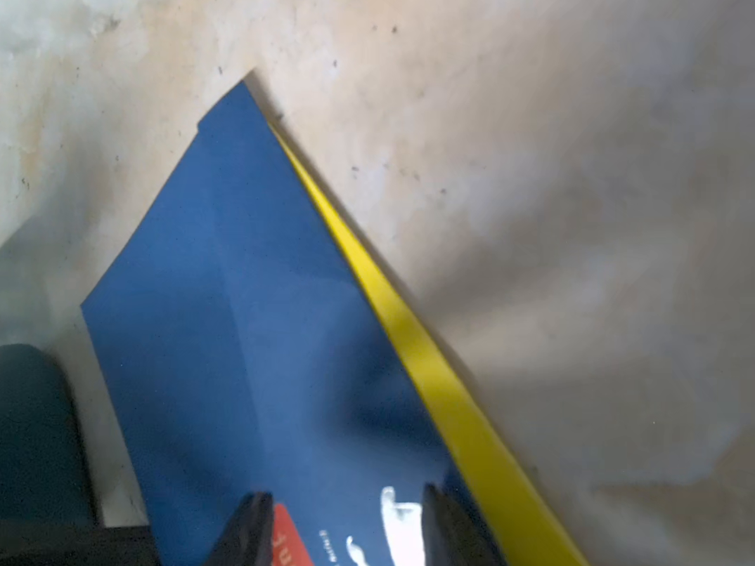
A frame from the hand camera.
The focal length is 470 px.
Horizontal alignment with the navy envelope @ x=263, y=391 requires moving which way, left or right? It's left for the navy envelope @ x=263, y=391.
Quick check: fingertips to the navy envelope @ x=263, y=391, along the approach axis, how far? About 1.4 inches.
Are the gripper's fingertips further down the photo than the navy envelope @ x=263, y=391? Yes.
